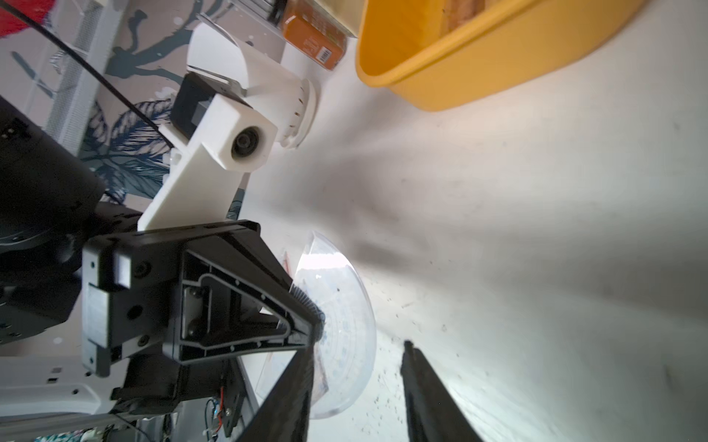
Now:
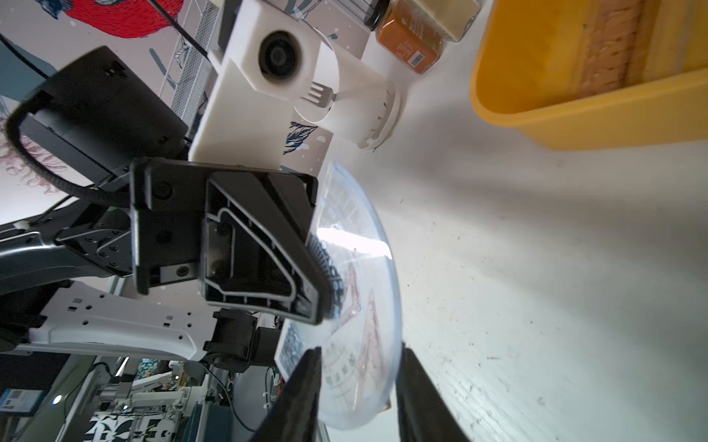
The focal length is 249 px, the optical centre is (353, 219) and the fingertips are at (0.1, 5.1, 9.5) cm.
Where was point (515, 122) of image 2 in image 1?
[391, 79]
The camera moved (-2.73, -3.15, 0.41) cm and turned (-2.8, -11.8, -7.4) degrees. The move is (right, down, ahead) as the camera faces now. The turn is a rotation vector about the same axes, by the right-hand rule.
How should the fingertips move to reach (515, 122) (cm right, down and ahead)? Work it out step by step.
Match in image 1: (391, 79)
Lens distortion: small, but non-square pixels can throw off triangulation
Depth ≈ 14.1 cm
Right of the camera ≈ 9.2 cm
Down from the camera ≈ -5.1 cm
Offset = (right, down, depth) − fingertips = (9.2, -5.1, 14.1) − (0.1, 5.1, 9.5) = (9.1, -10.2, 4.6) cm
Is that point where the fingertips would close? no
